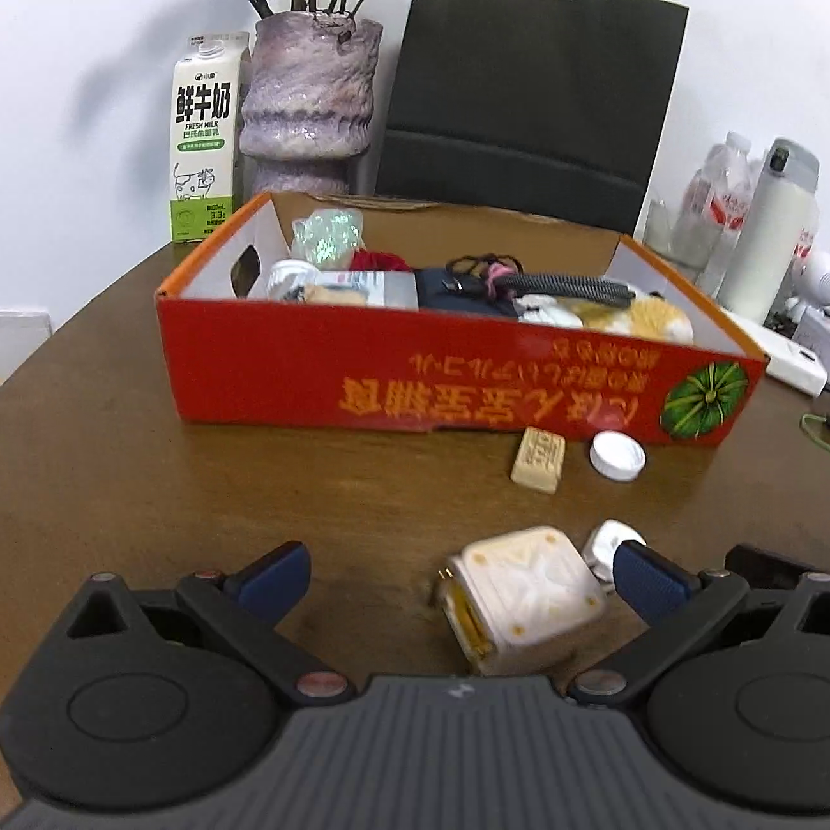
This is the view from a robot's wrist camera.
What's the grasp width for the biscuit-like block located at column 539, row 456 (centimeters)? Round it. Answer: 2 centimeters.
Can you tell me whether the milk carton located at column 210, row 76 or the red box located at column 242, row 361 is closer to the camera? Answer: The red box.
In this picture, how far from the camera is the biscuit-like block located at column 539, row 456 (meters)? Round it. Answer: 0.23 meters.
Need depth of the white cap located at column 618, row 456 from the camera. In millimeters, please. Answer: 242 millimeters.
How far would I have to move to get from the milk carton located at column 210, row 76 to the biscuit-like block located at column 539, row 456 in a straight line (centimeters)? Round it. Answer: 47 centimeters.
